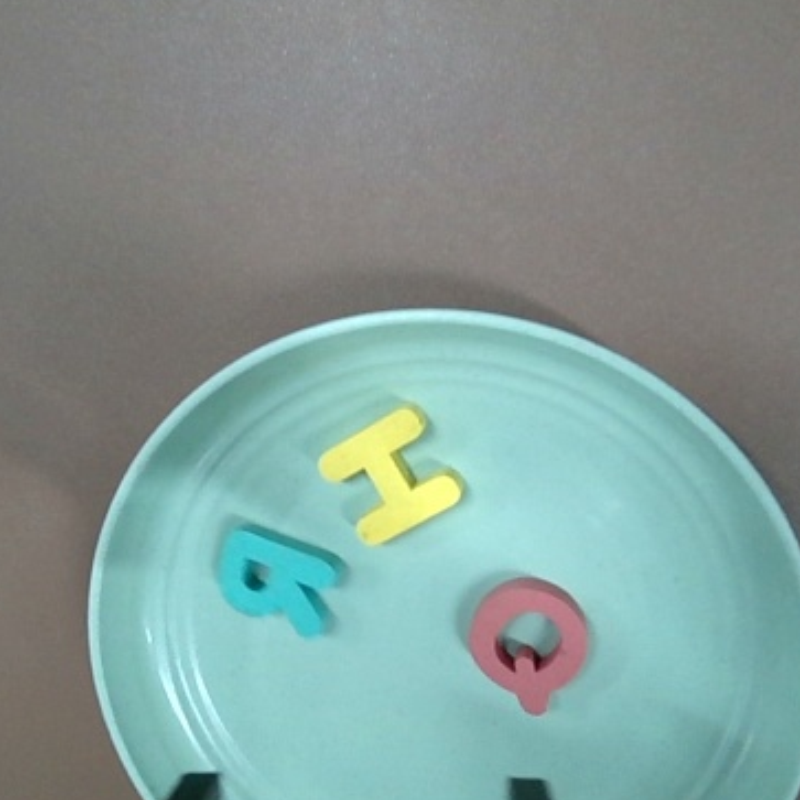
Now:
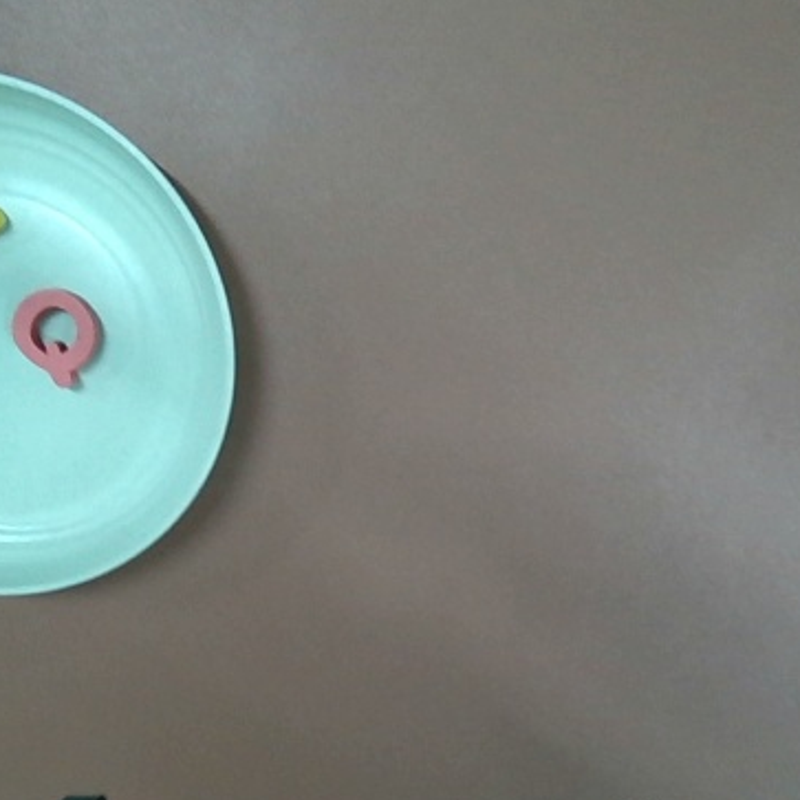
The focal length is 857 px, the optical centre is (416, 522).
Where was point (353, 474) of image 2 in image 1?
out of view
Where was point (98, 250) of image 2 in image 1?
[594, 526]
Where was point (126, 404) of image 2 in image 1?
[619, 731]
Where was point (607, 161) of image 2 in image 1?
out of view
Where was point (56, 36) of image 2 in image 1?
[547, 226]
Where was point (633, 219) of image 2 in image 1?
out of view
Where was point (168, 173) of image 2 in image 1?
[703, 411]
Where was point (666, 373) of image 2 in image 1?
out of view
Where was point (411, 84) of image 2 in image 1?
out of view
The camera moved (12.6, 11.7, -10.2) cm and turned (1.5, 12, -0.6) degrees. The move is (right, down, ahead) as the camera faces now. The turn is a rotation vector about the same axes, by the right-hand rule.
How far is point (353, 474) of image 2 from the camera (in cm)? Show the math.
Same point in image 1: out of view, so can't triangulate
Depth by eye ≈ 37.4 cm
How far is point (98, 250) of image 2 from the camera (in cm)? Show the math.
Same point in image 1: (594, 526)
Lens distortion: small
Corrected for the turn = (594, 526) rotated by (-1.5, -12, 0.6) degrees = (412, 549)
Shift in x = 412 - 98 = 314 px
Pixels from centre = 412 - 416 = -4 px
Depth = (focal length × move right - pixels from centre × move ahead) / shift = (857 × 12.6 - (-4) × (-10.2)) / 314 = (10798.2 - 40.8) / 314 = 10757.4 / 314 = 34.3 cm
